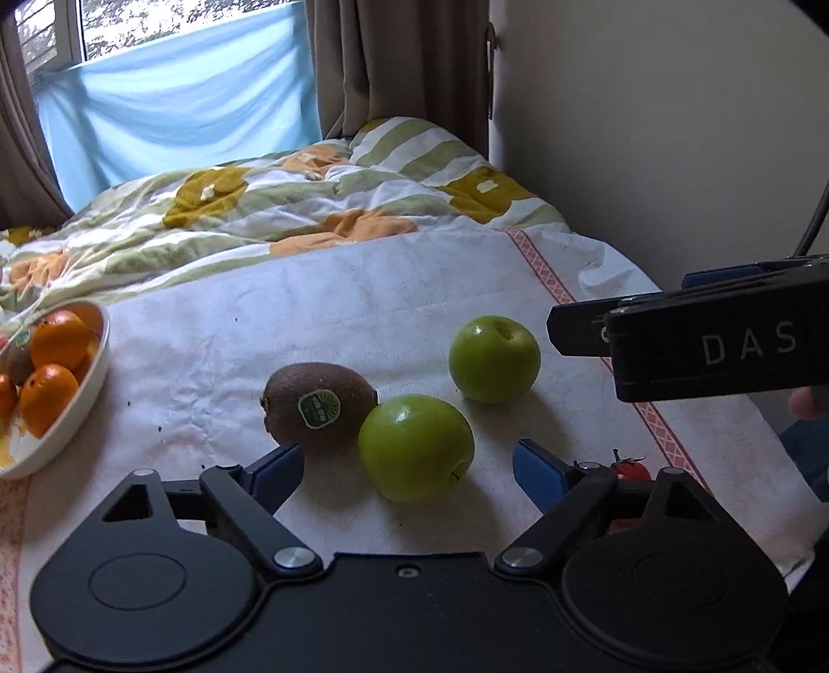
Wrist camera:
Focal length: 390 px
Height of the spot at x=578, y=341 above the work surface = 10.5 centimeters
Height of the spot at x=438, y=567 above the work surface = 12.4 centimeters
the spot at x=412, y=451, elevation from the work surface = 4.3 centimeters
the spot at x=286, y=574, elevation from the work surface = 12.7 centimeters
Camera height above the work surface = 19.4 centimeters
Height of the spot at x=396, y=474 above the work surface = 3.6 centimeters
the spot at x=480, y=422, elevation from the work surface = 0.0 centimeters
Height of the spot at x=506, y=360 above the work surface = 3.9 centimeters
